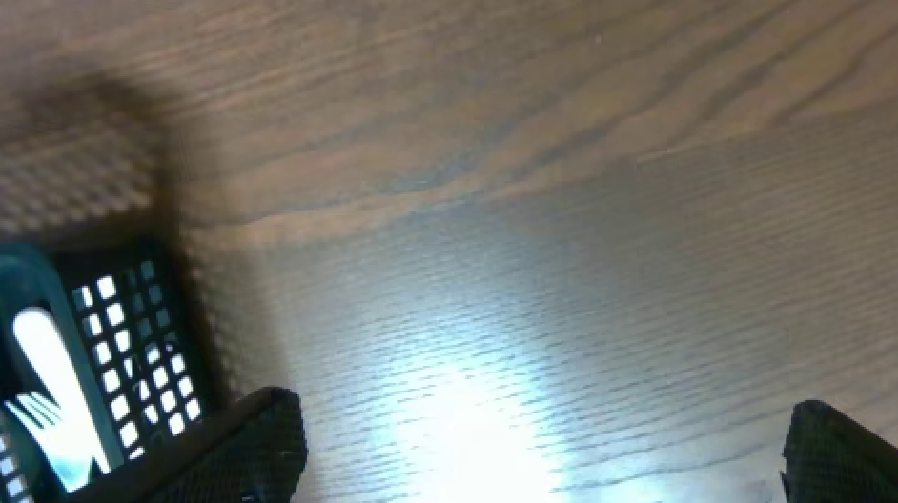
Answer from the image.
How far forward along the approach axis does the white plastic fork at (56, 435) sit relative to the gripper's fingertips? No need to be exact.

Looking down the gripper's axis, the fingertips are behind the white plastic fork at (56, 435) by 17 cm.

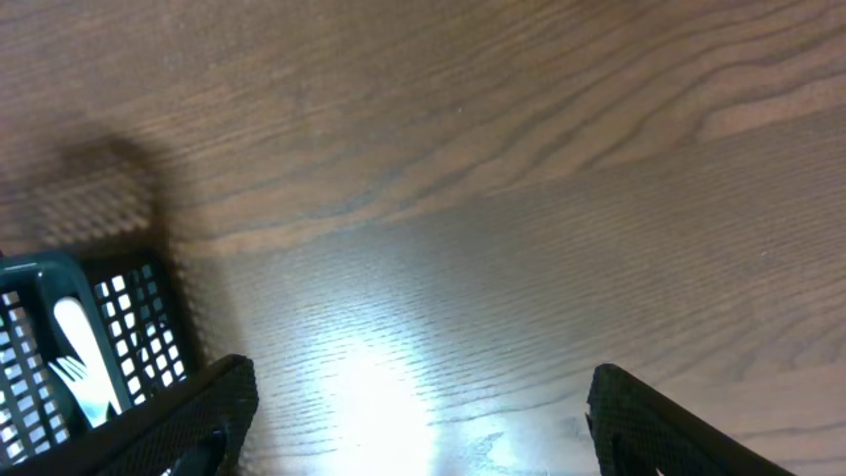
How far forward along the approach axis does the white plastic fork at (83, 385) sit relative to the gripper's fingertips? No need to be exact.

Looking down the gripper's axis, the fingertips are behind the white plastic fork at (83, 385) by 17 cm.

